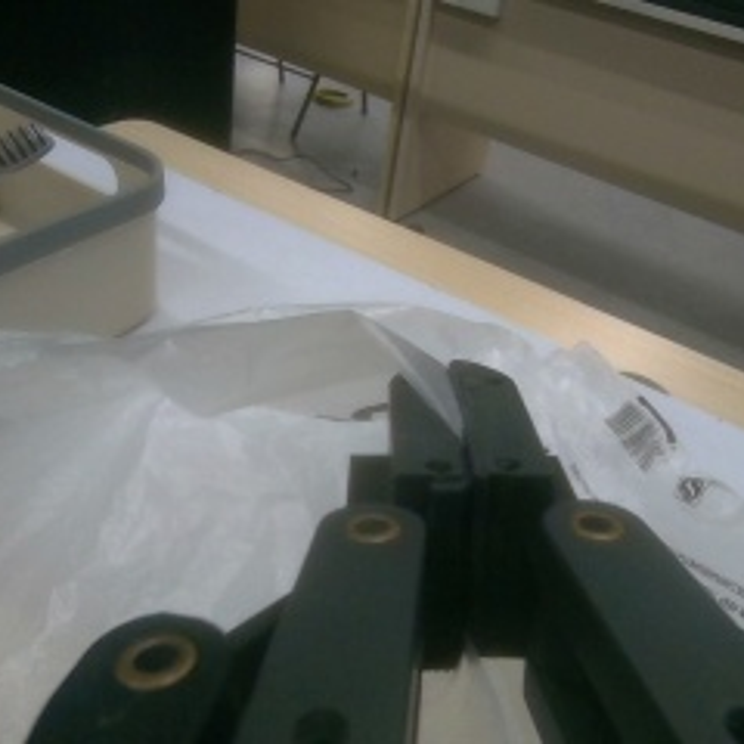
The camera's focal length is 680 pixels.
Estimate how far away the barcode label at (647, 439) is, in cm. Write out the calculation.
Real size ≈ 3.4 cm
Edges: (622, 406), (663, 460)
Size in pixels = √((663 − 622)² + (460 − 406)²) = 68 px
Depth = focal length × real size / size in pixels = 680 × 3.4 / 68 = 34.0 cm
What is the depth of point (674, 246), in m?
2.17
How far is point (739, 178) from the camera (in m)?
1.45
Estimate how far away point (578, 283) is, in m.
1.90
